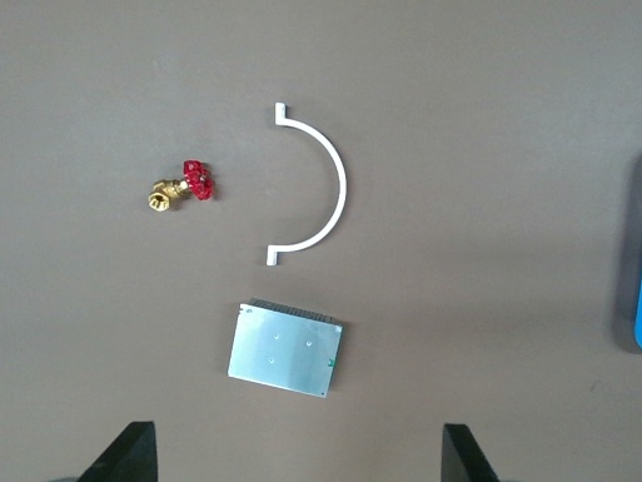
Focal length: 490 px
How far is it from the surface at (411, 338) over to the grey box located at (285, 351)?
a. 16.4cm
b. 5.8cm
c. 9.8cm
a
Find the distance between the surface at (75, 456) and the camera.
a. 29.0cm
b. 44.4cm
c. 19.0cm
d. 67.9cm
d
If you stretched a string from the surface at (408, 149) straight to the surface at (75, 456), how long would it be?
a. 136.7cm
b. 298.2cm
c. 62.7cm
d. 28.8cm
c
Range to the grey box located at (285, 351)?
a. 100.3cm
b. 60.6cm
b
Does the gap between the lens and the surface at (623, 433) exceed 140cm?
a. No
b. Yes
a
Could you work out the distance between the surface at (541, 165) and the surface at (414, 187)?
a. 15.7cm
b. 23.0cm
a
